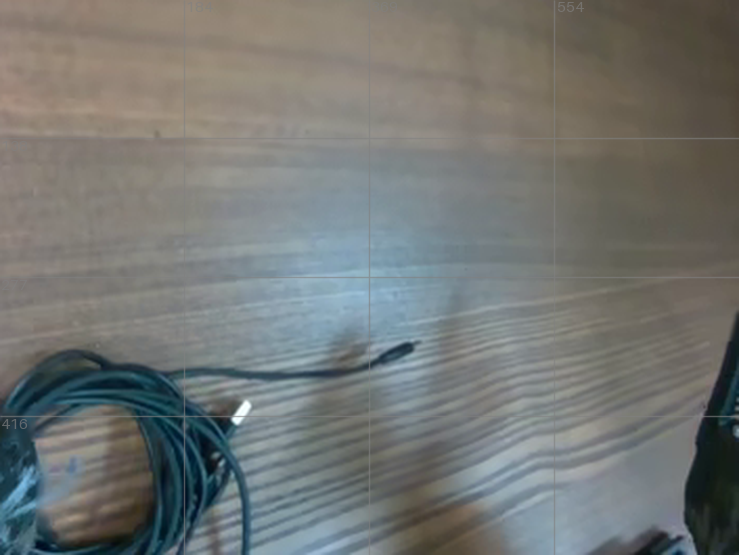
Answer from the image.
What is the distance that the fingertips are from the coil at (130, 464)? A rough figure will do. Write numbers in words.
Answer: eleven inches
